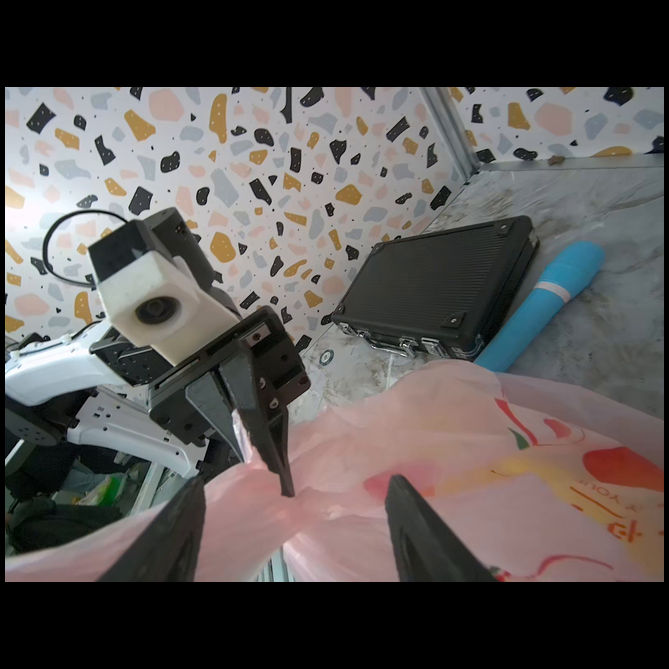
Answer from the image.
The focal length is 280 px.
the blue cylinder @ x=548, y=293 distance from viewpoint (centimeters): 32.8
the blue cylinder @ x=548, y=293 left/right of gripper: right
